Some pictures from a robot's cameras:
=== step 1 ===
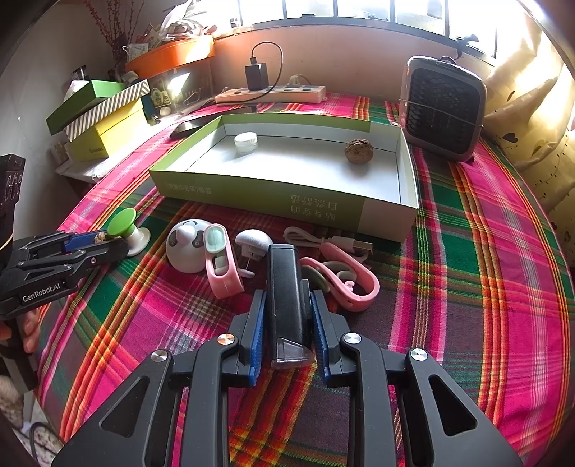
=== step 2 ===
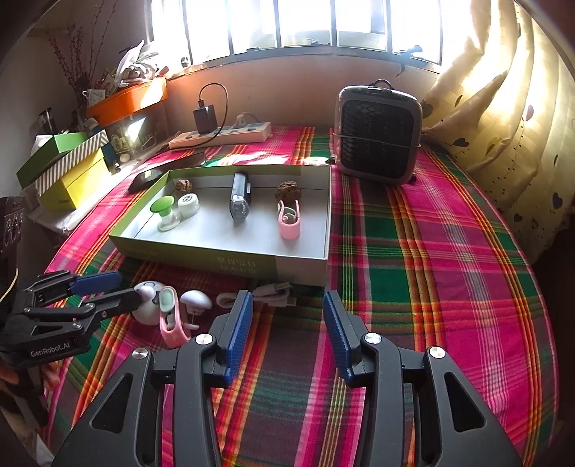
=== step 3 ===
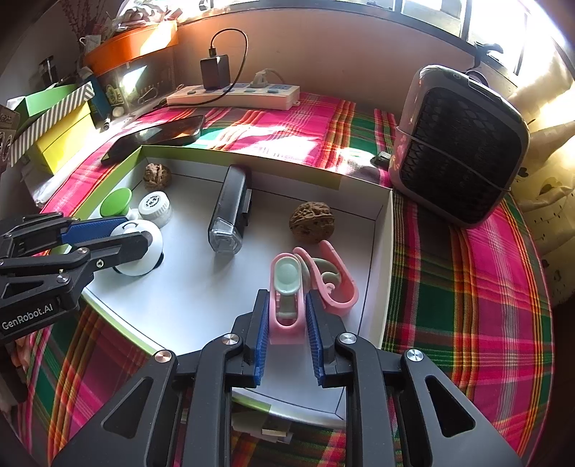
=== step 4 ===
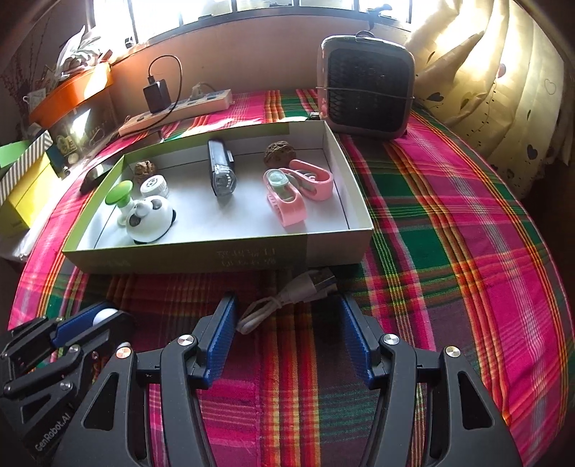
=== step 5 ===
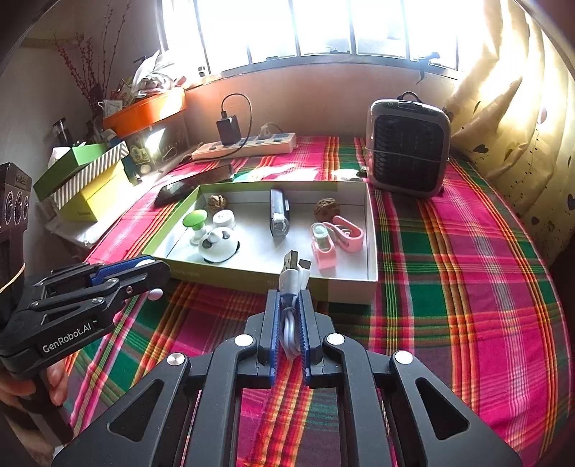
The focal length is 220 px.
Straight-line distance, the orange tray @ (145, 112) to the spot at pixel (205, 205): thirty-eight centimetres.
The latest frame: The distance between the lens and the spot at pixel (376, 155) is twenty-seven centimetres.
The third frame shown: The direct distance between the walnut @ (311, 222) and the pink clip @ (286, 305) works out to five centimetres.
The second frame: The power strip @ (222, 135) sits forty-four centimetres from the camera.
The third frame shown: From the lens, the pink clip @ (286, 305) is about eleven centimetres away.
